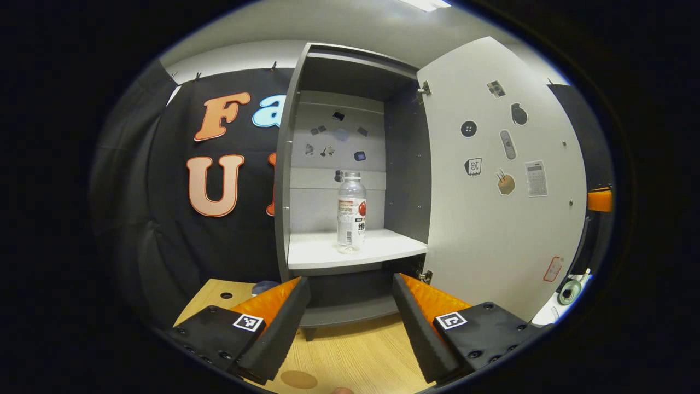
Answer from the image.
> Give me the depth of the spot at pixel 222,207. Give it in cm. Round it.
60 cm
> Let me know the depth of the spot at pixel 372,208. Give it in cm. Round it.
64 cm
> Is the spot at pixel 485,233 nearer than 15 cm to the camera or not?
no
